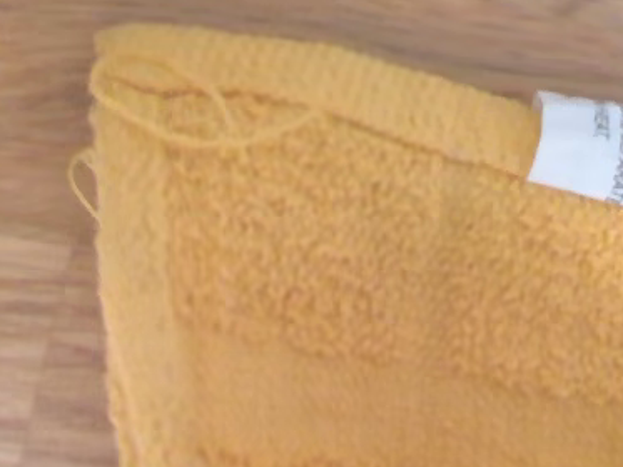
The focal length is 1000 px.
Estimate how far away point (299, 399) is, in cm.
14.5
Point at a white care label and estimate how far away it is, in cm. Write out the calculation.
Position in the image: (602, 154)
Endpoints: (597, 199), (611, 101)
Span in pixels = √((611 − 597)² + (199 − 101)²) = 99 px
Actual span ≈ 1.5 cm
Depth = focal length × actual span / span in pixels = 1000 × 1.5 / 99 = 15.2 cm
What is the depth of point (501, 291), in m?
0.153
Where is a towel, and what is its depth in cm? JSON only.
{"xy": [433, 317], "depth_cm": 15.0}
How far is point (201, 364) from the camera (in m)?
0.141
